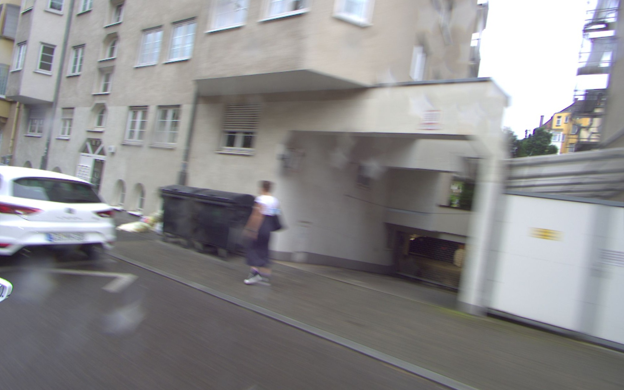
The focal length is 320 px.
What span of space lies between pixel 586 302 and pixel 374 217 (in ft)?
30.1

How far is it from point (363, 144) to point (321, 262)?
4071 mm

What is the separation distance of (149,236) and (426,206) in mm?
10839

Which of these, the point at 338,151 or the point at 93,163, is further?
the point at 93,163

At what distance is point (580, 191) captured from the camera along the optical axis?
8.99 meters

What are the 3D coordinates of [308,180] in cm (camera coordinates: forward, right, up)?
(913, -8, 41)

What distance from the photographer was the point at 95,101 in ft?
42.5

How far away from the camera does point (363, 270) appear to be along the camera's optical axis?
13.3 m

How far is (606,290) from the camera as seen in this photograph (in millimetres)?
4642

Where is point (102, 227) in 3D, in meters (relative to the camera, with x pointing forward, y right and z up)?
(5.44, -3.54, -0.53)

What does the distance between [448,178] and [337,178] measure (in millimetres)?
7293

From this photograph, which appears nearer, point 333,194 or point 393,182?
point 333,194

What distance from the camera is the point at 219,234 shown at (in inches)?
276

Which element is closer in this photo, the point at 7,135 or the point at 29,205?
the point at 29,205

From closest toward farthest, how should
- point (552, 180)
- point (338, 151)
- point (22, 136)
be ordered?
point (552, 180)
point (338, 151)
point (22, 136)

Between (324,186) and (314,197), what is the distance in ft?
1.99

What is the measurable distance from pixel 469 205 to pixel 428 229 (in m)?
3.47

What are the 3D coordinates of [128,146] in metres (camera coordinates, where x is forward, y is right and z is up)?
(11.30, -6.41, 1.62)

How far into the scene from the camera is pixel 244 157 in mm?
8352

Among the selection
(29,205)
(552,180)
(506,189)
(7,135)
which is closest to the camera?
(29,205)

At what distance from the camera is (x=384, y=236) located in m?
15.2

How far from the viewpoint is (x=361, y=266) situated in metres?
13.2

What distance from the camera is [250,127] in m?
8.45
